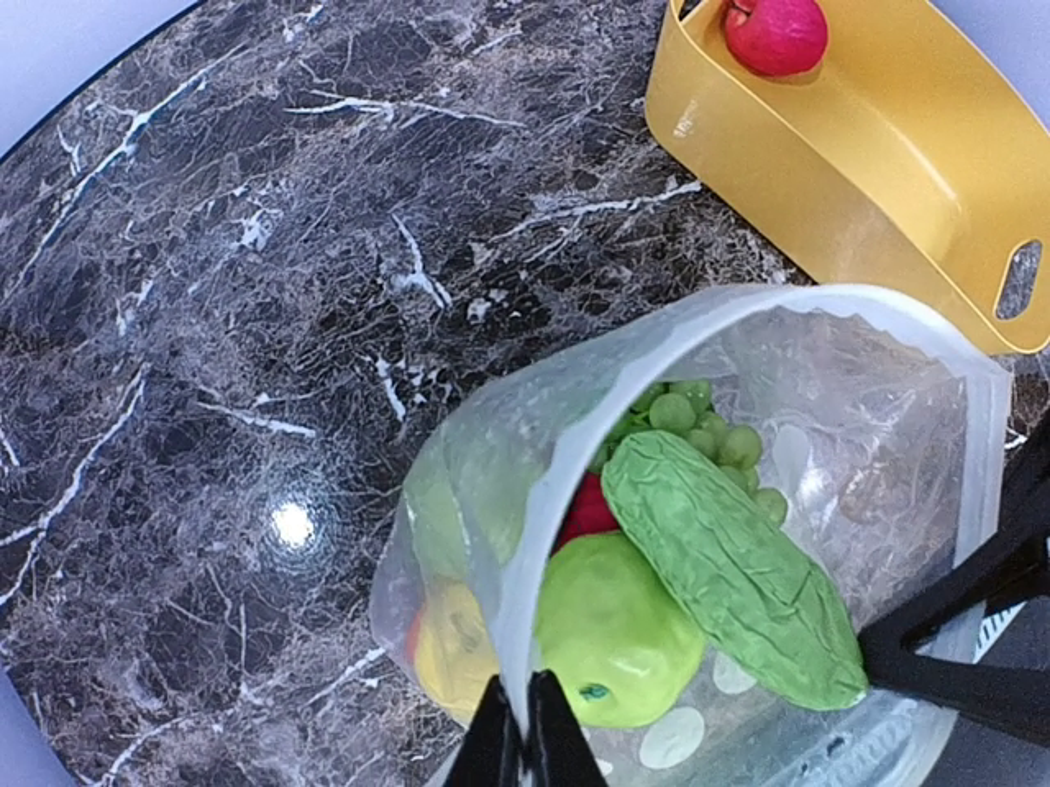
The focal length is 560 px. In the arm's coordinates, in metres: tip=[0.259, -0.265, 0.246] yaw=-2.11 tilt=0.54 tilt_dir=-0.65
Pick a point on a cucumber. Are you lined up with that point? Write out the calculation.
Cucumber: at (763, 602)
Spot straight below the gripper: (495, 535)
Gap right in the picture ≈ 0.070 m
Gap up in the picture ≈ 0.000 m
Picture right, in the arm's axes = (cos(yaw), sin(yaw)) = (cos(-2.11), sin(-2.11)) = (-0.513, -0.858)
Picture up, in the arm's axes = (-sin(yaw), cos(yaw)) = (0.858, -0.513)
Move = gap right · picture right + gap up · picture up = 0.070 · (-0.513, -0.858) + 0.000 · (0.858, -0.513) = (-0.036, -0.060) m
New position = tip + move = (0.259, -0.265) + (-0.036, -0.060) = (0.223, -0.325) m
Length of the move = √((-0.036)² + (-0.060)²) = 0.070 m
Lined up (within 0.02 m)? 0.070 ≥ 0.02, so no
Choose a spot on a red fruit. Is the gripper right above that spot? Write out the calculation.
Red fruit: at (778, 36)
Spot straight below the gripper: (495, 535)
Gap right in the picture ≈ 0.199 m
Gap up in the picture ≈ 0.324 m
Picture right, in the arm's axes = (cos(yaw), sin(yaw)) = (cos(-2.11), sin(-2.11)) = (-0.513, -0.858)
Picture up, in the arm's axes = (-sin(yaw), cos(yaw)) = (0.858, -0.513)
Move = gap right · picture right + gap up · picture up = 0.199 · (-0.513, -0.858) + 0.324 · (0.858, -0.513) = (0.176, -0.337) m
New position = tip + move = (0.259, -0.265) + (0.176, -0.337) = (0.435, -0.602) m
Length of the move = √(0.176² + (-0.337)²) = 0.380 m
Lined up (within 0.02 m)? 0.380 ≥ 0.02, so no
